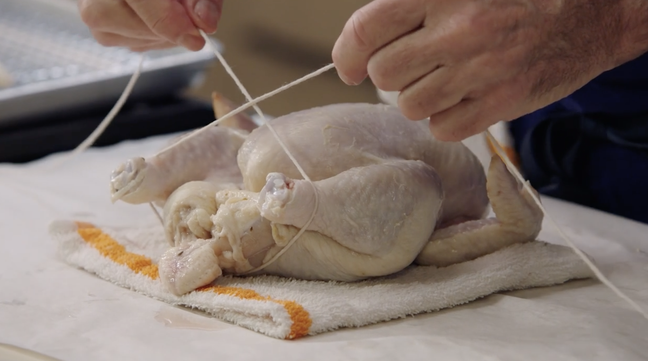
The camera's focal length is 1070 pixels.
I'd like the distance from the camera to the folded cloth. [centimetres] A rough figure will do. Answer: Roughly 64cm.
